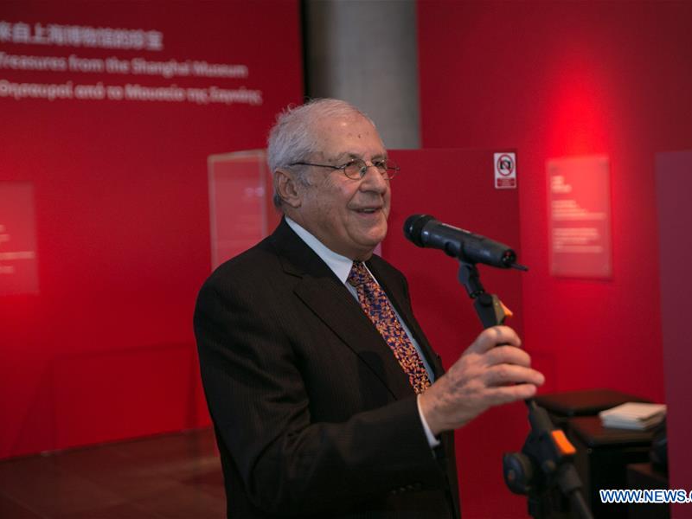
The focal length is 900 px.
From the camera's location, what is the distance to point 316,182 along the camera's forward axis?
187 centimetres

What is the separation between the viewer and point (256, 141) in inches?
290

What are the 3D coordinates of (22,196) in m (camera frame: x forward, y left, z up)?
(6.40, 2.31, 0.45)

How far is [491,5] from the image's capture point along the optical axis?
21.7 ft

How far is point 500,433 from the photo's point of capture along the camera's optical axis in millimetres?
3718

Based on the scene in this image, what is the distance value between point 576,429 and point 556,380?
2.09 m

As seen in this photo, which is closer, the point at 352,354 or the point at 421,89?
the point at 352,354

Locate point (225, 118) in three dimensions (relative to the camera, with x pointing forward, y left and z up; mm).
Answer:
(7255, 974, 1135)

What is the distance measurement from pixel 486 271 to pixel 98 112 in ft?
13.5

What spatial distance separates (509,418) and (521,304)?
48cm

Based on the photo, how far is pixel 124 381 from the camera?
6865 millimetres

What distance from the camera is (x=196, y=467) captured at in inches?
235

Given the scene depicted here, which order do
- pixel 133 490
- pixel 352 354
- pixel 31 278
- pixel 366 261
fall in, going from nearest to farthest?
pixel 352 354 → pixel 366 261 → pixel 133 490 → pixel 31 278

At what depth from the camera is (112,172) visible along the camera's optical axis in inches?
267

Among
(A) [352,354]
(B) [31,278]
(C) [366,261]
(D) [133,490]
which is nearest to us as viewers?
(A) [352,354]

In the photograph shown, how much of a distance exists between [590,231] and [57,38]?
13.2 feet

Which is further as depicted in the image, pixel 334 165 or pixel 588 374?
pixel 588 374

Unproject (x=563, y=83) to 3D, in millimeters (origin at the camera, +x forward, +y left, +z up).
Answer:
(6065, -1469, 1189)

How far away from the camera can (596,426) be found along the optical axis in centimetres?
412

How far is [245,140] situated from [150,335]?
5.73 feet

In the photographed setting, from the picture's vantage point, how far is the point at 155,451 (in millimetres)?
6525

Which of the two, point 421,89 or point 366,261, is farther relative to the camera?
point 421,89

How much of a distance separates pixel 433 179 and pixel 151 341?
4.05 m
